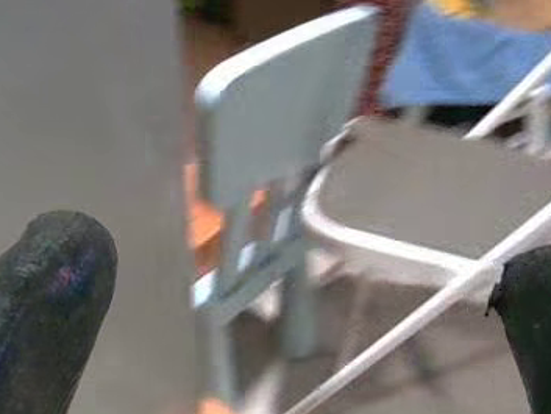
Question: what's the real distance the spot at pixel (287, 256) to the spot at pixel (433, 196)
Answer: 24.0 centimeters

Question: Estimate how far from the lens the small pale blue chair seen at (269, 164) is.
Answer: 81.7 centimeters

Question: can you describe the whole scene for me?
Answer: a small pale blue chair stands next to a folding chair with a white metal frame and a greyish seat. a plain grey surface fills the left side, and there's some blue fabric in the background at the upper right. two dark gripper fingertips poke in at the lower edges, and the picture is a bit blurry.

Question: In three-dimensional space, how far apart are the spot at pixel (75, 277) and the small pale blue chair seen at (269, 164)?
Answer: 73.9 centimeters

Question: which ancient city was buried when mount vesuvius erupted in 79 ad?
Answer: pompeii

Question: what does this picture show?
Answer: it's a slightly blurry view past two dark gripper fingers of a small pale blue chair beside a white-framed folding chair.

